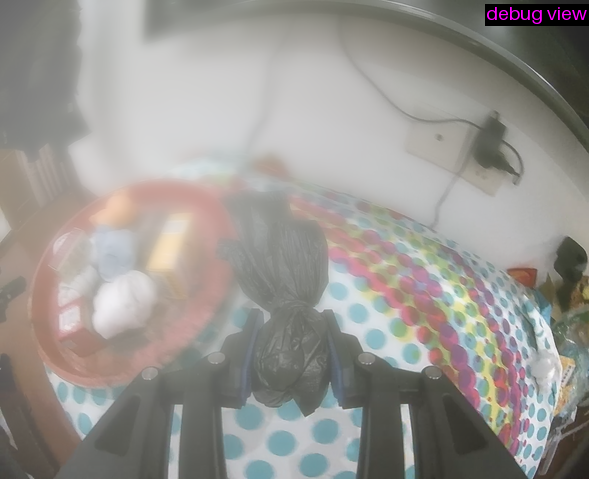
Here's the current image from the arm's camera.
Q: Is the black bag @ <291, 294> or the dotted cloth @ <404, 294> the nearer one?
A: The black bag
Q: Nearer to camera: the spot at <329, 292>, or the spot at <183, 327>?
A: The spot at <183, 327>
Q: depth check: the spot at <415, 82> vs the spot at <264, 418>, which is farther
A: The spot at <415, 82>
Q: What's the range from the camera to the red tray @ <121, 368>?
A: ~150 millimetres
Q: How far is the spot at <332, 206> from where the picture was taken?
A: ~360 millimetres
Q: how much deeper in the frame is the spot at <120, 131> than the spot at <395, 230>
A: ~256 millimetres
